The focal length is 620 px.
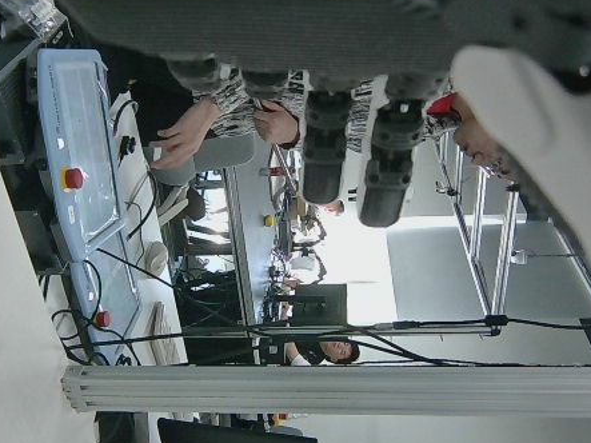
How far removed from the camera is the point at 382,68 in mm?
90

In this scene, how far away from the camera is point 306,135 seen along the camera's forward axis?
0.685ft

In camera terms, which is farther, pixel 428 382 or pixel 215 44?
pixel 428 382

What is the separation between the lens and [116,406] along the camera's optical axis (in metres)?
0.852

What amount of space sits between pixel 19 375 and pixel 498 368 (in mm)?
592

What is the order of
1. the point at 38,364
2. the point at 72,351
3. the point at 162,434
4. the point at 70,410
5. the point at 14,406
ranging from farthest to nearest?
the point at 162,434 → the point at 72,351 → the point at 70,410 → the point at 38,364 → the point at 14,406

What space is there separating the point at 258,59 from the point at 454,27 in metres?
0.028

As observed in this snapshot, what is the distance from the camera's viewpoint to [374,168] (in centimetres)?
21.0

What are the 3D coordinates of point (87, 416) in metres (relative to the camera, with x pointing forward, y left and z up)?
(0.920, 0.316, -0.297)

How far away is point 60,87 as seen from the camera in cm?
83.0

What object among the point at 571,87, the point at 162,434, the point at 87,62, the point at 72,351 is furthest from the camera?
the point at 162,434

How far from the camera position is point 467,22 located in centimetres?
7.8

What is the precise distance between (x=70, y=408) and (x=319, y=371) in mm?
361

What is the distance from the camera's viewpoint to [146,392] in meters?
0.836

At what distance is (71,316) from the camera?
40.58 inches

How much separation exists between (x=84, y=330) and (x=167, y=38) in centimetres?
103.7

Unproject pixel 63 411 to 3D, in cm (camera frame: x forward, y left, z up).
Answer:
(84.3, 32.3, -26.5)

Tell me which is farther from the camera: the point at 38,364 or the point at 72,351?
the point at 72,351

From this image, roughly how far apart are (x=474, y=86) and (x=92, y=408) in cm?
88.0

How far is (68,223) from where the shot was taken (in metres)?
0.838

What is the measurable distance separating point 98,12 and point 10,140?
30.74 inches

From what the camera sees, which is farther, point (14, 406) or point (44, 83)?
point (44, 83)

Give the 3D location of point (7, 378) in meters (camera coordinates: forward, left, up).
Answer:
(0.712, 0.340, -0.185)
